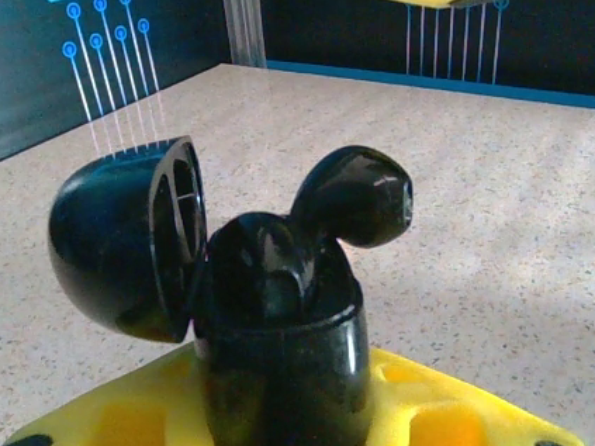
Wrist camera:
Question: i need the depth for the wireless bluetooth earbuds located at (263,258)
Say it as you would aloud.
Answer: six centimetres

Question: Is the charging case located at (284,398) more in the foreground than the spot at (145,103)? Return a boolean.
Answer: true

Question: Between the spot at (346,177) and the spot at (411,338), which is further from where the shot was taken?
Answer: the spot at (411,338)

